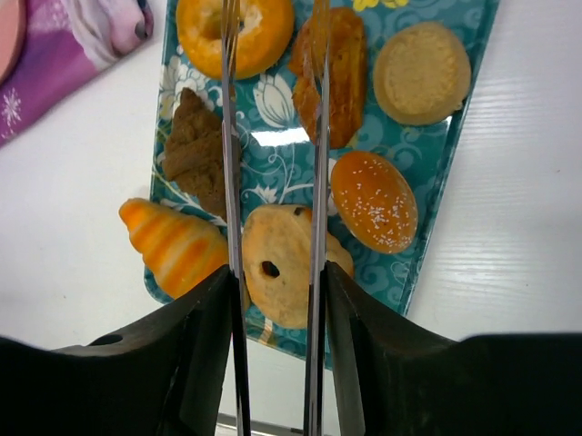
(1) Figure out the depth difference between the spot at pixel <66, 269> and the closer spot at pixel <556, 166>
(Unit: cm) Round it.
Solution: 20 cm.
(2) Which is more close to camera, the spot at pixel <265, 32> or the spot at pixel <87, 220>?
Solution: The spot at pixel <265, 32>.
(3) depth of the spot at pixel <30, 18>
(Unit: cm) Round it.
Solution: 38 cm.
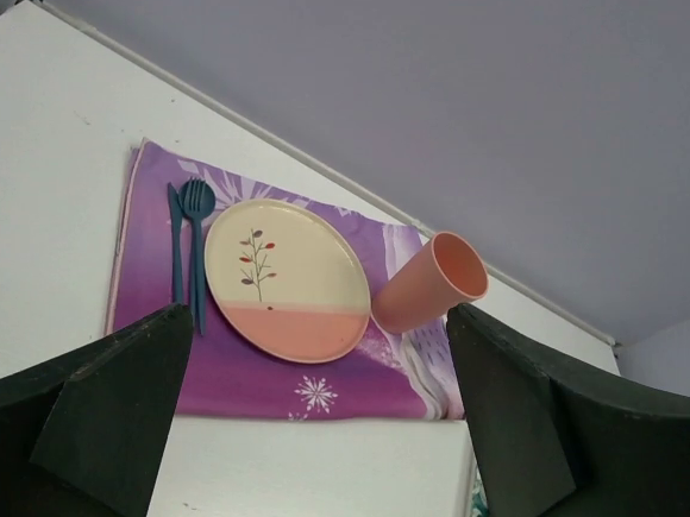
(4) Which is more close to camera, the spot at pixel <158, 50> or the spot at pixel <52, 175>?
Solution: The spot at pixel <52, 175>.
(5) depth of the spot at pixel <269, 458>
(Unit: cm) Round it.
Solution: 41 cm.
